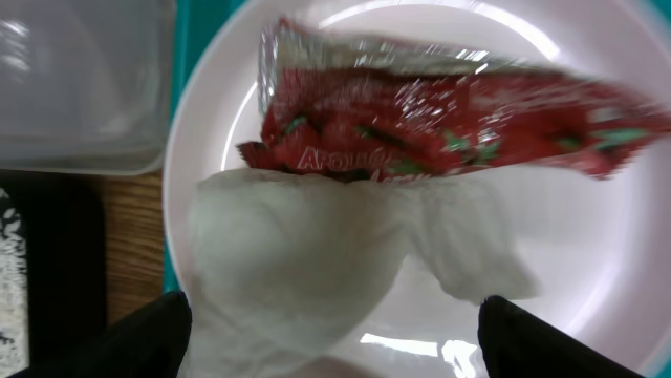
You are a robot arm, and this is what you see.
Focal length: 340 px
Tell me whether the red wrapper near (440, 116) is left or right of the end effector.
The answer is right.
Fingertips to the white plate near (629, 261): how far, in inches?
About 4.4 inches straight-line.
Question for the scene: gripper goes 0.7 inches ahead in its facing direction — is the red wrapper near (440, 116) still beyond it? (Y/N)
Y
The red wrapper near (440, 116) relative to the end effector axis, up/down, as seen from the wrist camera, in inches?
Roughly 1.8 inches up.
